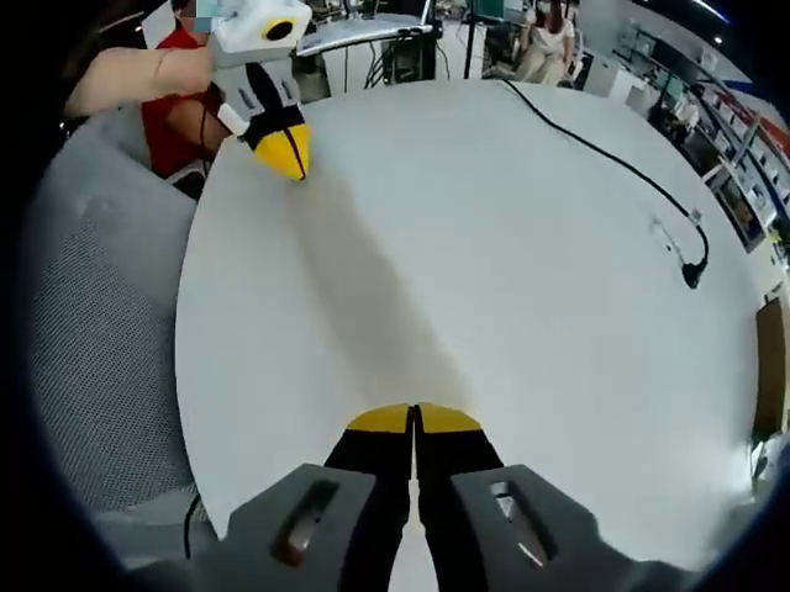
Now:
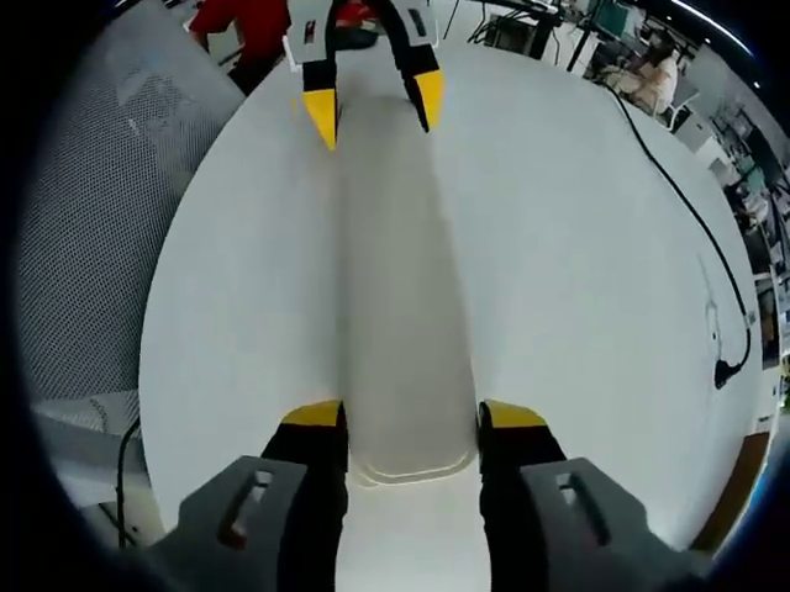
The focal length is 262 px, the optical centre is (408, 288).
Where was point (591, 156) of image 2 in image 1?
[494, 152]
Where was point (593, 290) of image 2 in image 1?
[522, 263]
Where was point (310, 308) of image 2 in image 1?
[313, 355]
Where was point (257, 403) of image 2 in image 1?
[297, 439]
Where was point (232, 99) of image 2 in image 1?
[185, 210]
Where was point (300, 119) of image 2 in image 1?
[251, 212]
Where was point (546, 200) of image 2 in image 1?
[461, 210]
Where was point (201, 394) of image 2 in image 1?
[250, 450]
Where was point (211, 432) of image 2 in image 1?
[267, 478]
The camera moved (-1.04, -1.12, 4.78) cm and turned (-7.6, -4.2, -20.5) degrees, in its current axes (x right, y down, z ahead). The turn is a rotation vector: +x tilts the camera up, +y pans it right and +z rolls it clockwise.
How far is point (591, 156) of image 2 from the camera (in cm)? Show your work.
In image 1: (494, 152)
Lens distortion: too large to triangulate
Depth ≈ 19.7 cm
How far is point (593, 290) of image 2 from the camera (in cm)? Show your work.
In image 1: (522, 263)
Lens distortion: too large to triangulate
Depth ≈ 14.8 cm
